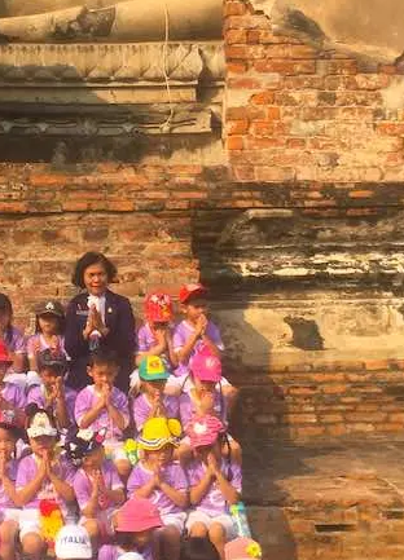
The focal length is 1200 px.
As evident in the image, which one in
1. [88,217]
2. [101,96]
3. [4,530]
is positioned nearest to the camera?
[4,530]

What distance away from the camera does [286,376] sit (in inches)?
228

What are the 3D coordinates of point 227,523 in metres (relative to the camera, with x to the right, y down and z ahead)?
(0.08, 0.84, 4.32)

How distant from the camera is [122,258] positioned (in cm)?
553

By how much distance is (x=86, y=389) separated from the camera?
472 cm

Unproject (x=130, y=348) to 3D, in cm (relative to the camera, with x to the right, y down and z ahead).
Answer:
(-30, 28, 496)

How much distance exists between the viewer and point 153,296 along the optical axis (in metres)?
4.99

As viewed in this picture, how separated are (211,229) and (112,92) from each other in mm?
1691

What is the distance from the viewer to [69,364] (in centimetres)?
484

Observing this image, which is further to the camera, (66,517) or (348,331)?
(348,331)

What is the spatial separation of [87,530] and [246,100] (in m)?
2.90

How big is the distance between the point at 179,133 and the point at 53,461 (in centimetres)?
302

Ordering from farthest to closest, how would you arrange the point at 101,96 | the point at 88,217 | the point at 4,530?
1. the point at 101,96
2. the point at 88,217
3. the point at 4,530

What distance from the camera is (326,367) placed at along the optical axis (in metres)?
5.82

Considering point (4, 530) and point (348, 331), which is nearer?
point (4, 530)

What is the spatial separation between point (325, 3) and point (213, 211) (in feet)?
5.11

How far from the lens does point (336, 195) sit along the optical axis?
5648 mm

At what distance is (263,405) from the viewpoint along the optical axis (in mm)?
5732

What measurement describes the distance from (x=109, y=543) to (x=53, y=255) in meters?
1.68

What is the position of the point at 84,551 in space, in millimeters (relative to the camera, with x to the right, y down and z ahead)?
(-382, 876, 3973)

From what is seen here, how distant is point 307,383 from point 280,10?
6.59 feet

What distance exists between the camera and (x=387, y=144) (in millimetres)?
6392

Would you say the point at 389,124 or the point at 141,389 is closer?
the point at 141,389
